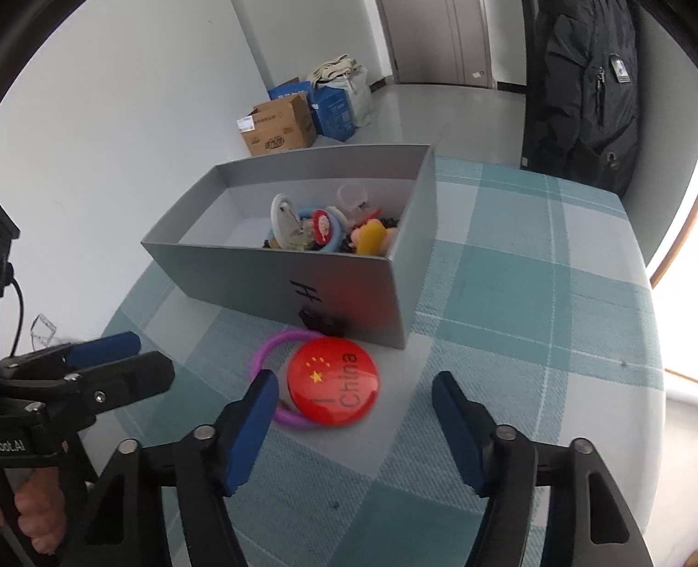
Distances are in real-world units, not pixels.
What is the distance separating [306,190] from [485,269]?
0.133 meters

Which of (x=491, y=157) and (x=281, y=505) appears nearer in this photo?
(x=281, y=505)

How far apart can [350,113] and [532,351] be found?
4.933 feet

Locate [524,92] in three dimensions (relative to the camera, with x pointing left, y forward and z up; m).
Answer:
(-1.344, 1.528, 1.527)

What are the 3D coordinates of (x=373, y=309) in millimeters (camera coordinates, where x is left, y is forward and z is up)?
(-10, 116, -11)

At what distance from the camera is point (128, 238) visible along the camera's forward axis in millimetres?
778

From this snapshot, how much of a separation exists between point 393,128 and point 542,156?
1.170 metres

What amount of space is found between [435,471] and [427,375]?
0.046m

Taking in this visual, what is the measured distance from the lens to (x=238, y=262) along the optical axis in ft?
0.417

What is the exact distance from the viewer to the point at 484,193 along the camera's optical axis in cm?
20.1

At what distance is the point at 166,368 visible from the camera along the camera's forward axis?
10.1 cm

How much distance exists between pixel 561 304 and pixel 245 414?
16.1 cm

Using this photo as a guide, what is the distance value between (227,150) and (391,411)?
123.2 cm

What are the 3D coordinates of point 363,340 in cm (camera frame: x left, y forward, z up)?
(-0.8, 14.2, -2.9)

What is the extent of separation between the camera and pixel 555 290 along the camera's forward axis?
0.132 metres

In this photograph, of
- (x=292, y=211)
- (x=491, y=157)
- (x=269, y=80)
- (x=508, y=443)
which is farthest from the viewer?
(x=269, y=80)

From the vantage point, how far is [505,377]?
113 millimetres

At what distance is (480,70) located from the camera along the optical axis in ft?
5.198

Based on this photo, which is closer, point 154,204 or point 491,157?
point 154,204

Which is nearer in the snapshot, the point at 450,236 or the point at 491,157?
the point at 450,236

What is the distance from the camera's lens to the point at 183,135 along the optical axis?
2.744 ft

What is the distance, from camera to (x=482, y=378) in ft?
0.380

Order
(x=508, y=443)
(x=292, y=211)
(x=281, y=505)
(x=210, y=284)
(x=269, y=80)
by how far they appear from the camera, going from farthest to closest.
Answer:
(x=269, y=80), (x=292, y=211), (x=210, y=284), (x=281, y=505), (x=508, y=443)
